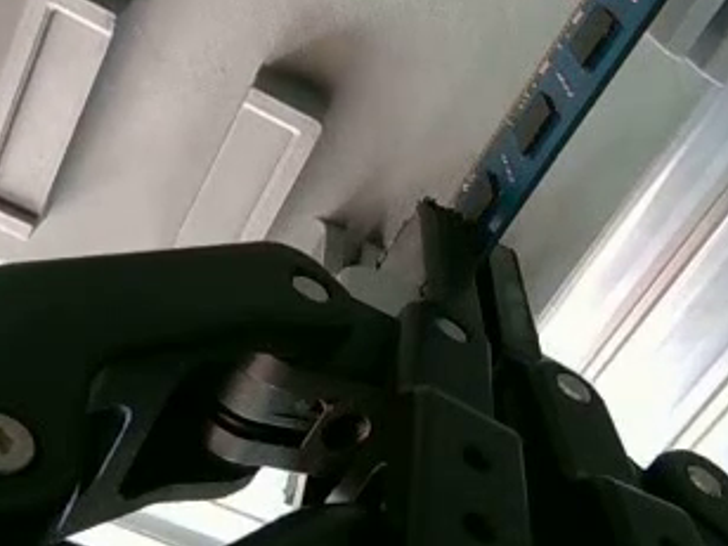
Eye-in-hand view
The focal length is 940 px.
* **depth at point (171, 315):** 10 cm.
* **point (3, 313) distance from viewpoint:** 9 cm.
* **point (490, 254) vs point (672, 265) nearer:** Point (490, 254).
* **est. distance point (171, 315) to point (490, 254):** 7 cm.
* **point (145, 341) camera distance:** 10 cm.
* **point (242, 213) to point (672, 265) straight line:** 11 cm.
